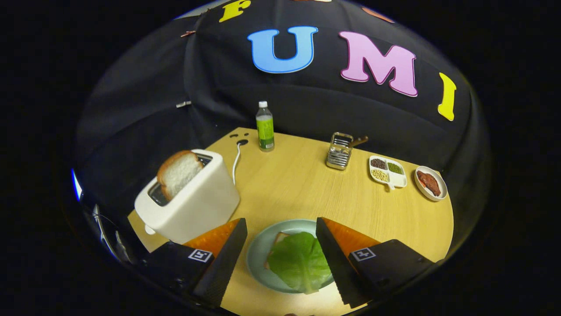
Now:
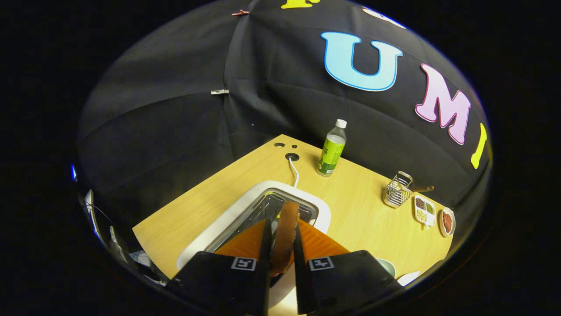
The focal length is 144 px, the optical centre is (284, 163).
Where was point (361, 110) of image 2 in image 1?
[292, 90]
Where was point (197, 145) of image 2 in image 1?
[173, 149]
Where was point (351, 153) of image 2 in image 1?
[296, 129]
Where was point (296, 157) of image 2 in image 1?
[245, 142]
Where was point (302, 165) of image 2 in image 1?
[248, 147]
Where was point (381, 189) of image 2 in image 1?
[326, 154]
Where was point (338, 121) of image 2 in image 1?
[259, 103]
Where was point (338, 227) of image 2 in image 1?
[271, 188]
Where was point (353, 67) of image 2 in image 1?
[275, 56]
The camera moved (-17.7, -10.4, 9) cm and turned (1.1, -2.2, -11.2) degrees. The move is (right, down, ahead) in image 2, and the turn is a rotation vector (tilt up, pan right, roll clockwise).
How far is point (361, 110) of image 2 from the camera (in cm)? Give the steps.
Match in image 1: (292, 90)
Lens distortion: too large to triangulate
Depth by eye ≈ 47.7 cm
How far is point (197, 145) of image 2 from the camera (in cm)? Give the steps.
Match in image 1: (173, 149)
Lens distortion: too large to triangulate
Depth by eye ≈ 60.5 cm
